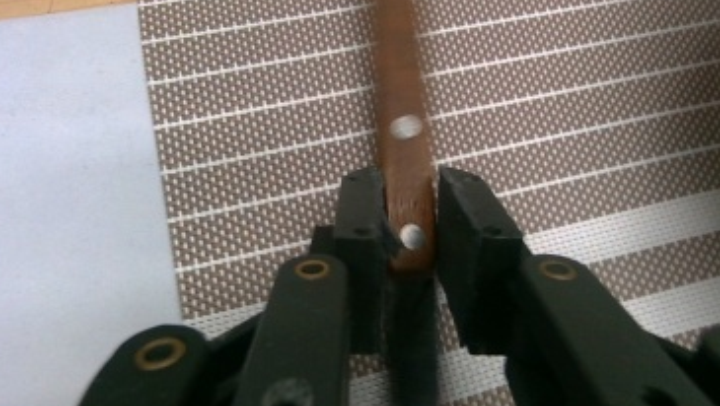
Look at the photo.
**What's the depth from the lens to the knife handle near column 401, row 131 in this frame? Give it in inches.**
Approx. 4 in.

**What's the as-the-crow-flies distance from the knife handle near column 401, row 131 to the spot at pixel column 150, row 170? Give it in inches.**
Approx. 3 in.

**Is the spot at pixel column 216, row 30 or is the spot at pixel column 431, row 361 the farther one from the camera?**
The spot at pixel column 216, row 30.

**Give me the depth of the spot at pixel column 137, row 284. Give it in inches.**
Approx. 4 in.

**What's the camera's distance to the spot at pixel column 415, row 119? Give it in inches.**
Approx. 4 in.

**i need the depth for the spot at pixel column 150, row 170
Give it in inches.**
Approx. 4 in.

